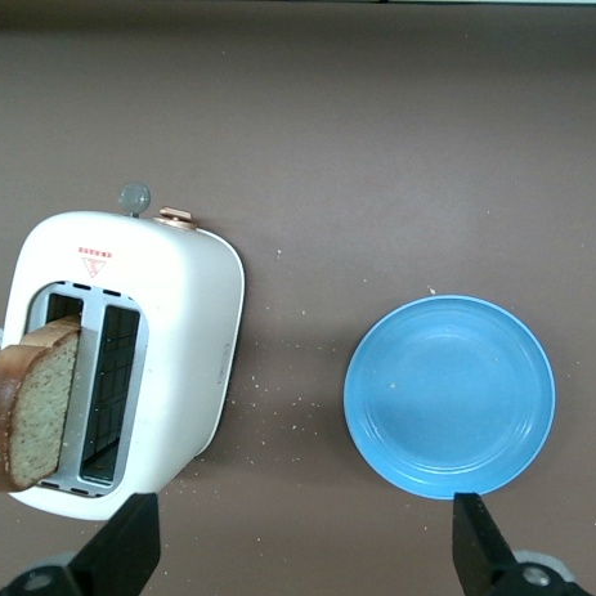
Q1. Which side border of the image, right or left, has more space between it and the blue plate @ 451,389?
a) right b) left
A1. b)

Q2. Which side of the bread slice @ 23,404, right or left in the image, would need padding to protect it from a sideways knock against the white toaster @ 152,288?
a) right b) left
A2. a)

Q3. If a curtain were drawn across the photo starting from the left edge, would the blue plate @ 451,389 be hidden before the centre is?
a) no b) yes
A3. a)

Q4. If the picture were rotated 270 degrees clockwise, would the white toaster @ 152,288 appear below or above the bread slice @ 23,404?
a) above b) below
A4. a)

